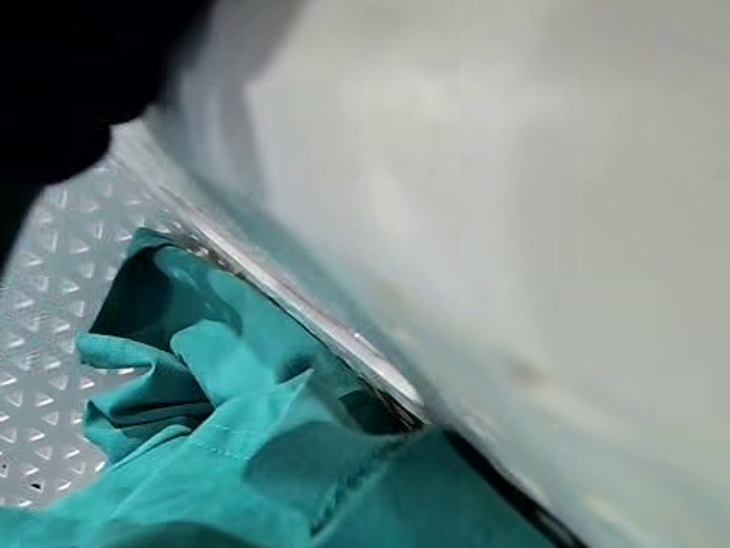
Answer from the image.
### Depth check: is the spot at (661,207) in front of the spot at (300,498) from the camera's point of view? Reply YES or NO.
YES

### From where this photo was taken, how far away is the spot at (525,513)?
Close to 7.3 centimeters.

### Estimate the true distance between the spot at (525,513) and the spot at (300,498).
The distance is about 3.3 centimeters.

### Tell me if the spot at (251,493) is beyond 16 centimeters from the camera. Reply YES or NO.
NO

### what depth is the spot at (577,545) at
7.0 centimeters from the camera.

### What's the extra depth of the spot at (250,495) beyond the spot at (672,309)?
It's 3.8 centimeters farther away.

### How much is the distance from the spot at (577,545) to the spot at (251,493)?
Straight line: 4.7 centimeters.

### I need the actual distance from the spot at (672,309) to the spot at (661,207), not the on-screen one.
roughly 1.3 centimeters

